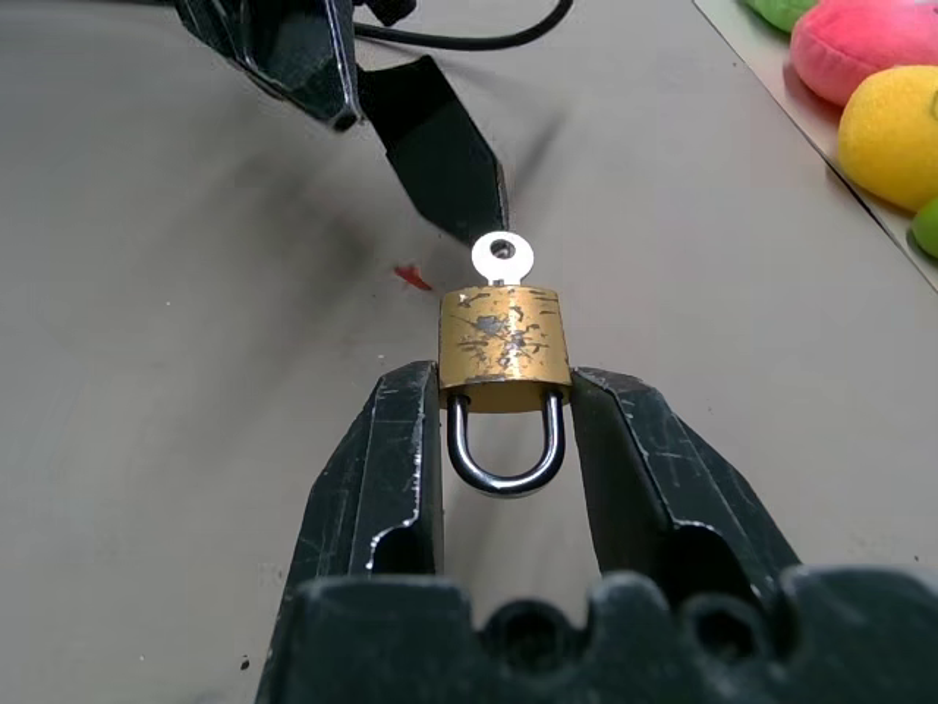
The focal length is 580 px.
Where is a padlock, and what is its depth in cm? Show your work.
Position in the image: (503, 345)
Endpoints: (441, 374), (565, 355)
Apparent size = sqrt((565 - 441)^2 + (374 - 355)^2) = 125 px
Physical size ≈ 2.3 cm
Distance = focal length * physical size / apparent size = 580 * 2.3 / 125 = 10.7 cm
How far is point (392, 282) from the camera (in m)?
0.19
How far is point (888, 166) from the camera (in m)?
0.25
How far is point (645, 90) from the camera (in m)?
0.29
